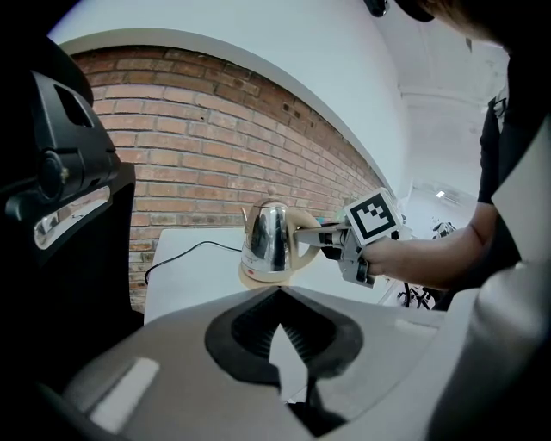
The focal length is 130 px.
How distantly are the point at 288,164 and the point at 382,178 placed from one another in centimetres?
162.5

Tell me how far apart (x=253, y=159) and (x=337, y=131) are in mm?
674

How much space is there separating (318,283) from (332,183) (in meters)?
0.805

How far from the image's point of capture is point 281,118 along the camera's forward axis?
1.765 feet

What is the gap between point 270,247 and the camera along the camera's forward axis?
28.4 centimetres

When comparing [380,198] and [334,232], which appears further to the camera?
[334,232]

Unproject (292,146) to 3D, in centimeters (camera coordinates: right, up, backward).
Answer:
(7.2, 39.0, -63.7)

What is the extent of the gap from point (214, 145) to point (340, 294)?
0.710 m

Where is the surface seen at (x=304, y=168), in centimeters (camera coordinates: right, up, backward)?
(15.3, 30.8, -73.8)

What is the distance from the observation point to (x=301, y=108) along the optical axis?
56.5cm

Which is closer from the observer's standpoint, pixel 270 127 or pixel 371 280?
pixel 371 280

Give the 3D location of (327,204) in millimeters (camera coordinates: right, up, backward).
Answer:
(401, 124, -1022)

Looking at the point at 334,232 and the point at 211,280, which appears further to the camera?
the point at 211,280

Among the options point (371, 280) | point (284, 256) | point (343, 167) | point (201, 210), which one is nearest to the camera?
point (371, 280)

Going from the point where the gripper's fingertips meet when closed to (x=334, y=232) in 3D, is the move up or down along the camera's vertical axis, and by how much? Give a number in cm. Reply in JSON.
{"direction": "up", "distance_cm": 3.2}

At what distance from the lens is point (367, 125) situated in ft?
2.438

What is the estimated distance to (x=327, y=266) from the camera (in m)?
0.503

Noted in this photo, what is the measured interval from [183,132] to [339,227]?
1.891 feet

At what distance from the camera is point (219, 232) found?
536mm

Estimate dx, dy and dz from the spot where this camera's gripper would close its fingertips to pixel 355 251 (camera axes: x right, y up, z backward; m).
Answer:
(0.112, 0.002, -0.074)

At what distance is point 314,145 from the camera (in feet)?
2.352

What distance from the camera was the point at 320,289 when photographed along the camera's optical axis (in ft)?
1.229

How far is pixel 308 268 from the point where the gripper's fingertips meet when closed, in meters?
0.394

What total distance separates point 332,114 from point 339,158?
40.1 cm

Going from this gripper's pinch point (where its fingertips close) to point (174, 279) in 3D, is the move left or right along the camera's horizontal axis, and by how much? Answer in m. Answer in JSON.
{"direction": "left", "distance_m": 0.273}

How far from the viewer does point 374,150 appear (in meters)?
0.923

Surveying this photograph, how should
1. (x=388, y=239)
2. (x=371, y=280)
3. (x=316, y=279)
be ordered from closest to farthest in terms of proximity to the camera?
(x=388, y=239)
(x=371, y=280)
(x=316, y=279)
